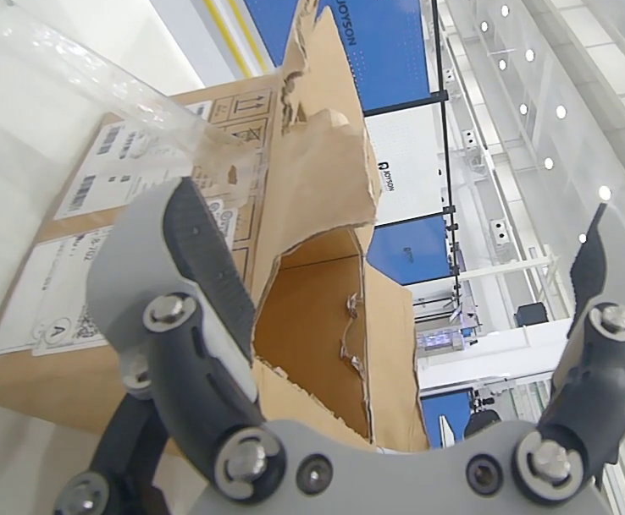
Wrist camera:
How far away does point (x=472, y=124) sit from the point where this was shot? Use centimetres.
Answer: It's about 717.3 cm away.
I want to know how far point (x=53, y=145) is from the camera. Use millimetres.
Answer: Around 329 mm.
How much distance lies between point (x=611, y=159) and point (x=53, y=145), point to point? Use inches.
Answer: 266.7 in
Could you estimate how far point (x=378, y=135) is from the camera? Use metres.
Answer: I'd estimate 2.929 m.
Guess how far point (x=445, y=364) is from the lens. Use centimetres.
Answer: Around 603.7 cm.
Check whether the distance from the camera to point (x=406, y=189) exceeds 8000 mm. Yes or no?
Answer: no
